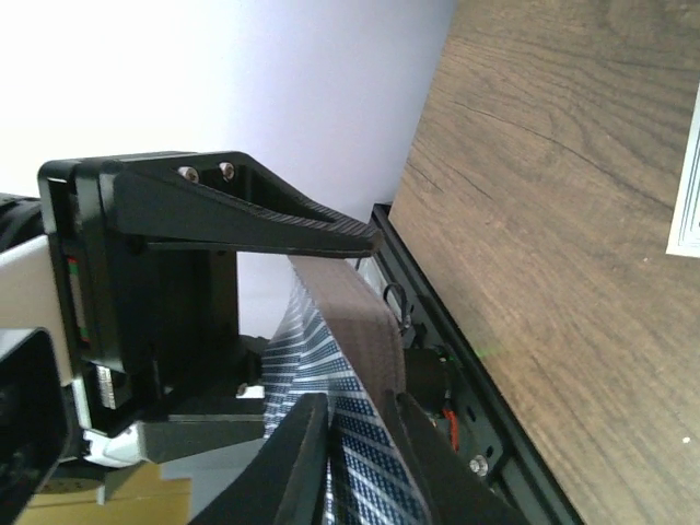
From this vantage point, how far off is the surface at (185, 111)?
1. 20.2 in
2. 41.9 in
1
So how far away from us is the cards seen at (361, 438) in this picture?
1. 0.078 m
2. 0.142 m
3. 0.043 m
1
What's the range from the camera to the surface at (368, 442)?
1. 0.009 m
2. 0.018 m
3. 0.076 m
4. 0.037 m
3
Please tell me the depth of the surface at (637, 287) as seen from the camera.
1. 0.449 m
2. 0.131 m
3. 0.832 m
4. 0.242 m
4
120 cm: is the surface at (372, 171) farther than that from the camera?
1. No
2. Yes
1
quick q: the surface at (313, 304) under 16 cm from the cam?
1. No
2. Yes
2
